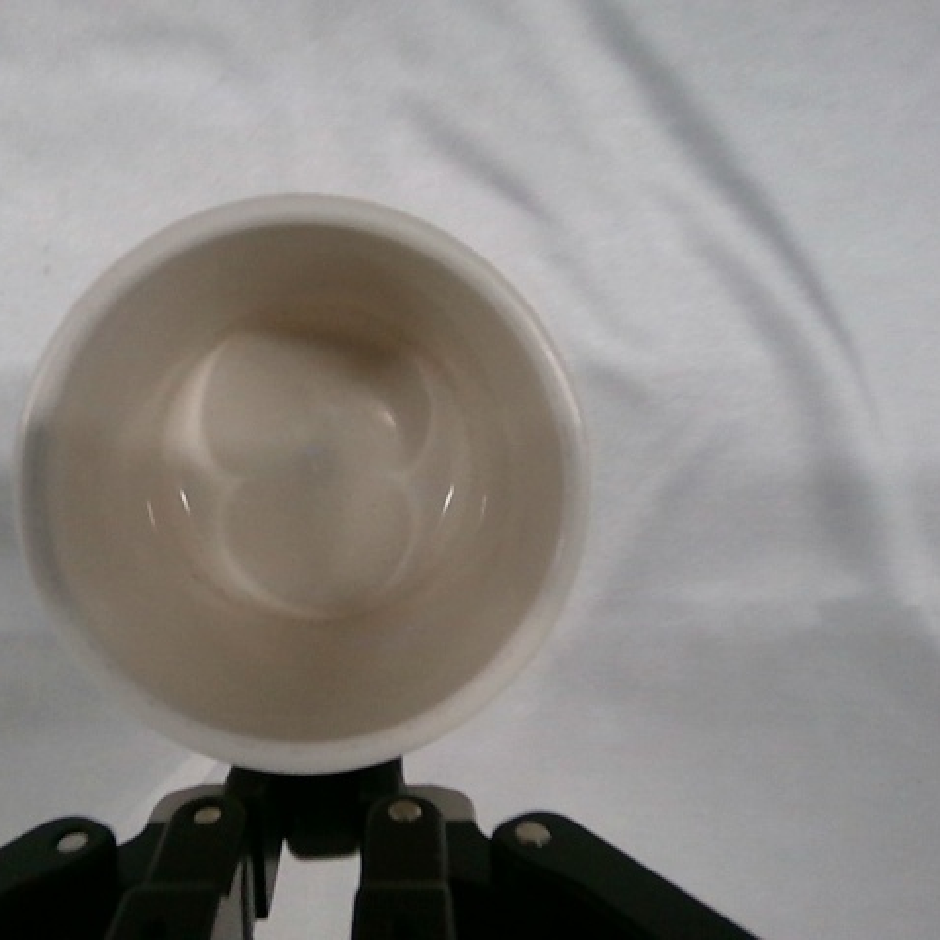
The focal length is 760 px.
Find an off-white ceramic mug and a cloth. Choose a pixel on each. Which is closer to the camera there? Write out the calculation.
Off-white ceramic mug: pixel (302, 474), depth ~ 20.7 cm
Cloth: pixel (737, 196), depth ~ 29.4 cm
Compare the depths: 20.7 < 29.4
Closer: off-white ceramic mug
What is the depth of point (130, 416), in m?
0.168
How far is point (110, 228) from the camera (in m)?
0.296
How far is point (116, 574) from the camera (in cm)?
15.0
